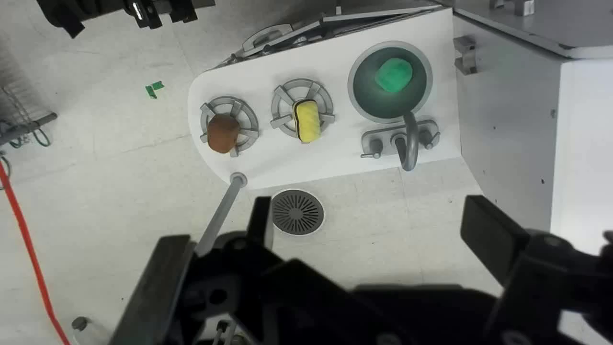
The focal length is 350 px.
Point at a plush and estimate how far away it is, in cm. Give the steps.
Position in the image: (308, 120)
Opposite edges: (304, 100), (311, 142)
Size in the image = √((311 − 304)² + (142 − 100)²) = 43 px
True size ≈ 8.2 cm
Depth = focal length × true size ÷ size in the image = 350 × 8.2 ÷ 43 = 66.7 cm
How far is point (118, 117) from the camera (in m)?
1.34
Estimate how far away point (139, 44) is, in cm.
118.7
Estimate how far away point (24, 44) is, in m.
1.24
